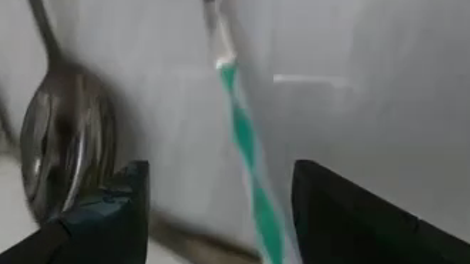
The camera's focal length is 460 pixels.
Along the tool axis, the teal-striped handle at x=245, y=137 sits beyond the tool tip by 21 mm.
